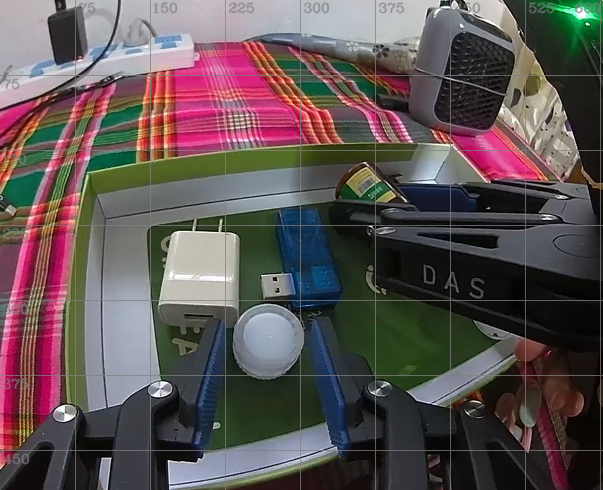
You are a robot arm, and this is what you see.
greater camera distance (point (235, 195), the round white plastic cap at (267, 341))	point (235, 195)
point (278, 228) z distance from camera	166mm
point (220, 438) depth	105mm
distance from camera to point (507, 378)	144mm
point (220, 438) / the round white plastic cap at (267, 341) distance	43mm
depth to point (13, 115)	222mm
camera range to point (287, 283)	145mm
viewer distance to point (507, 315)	67mm
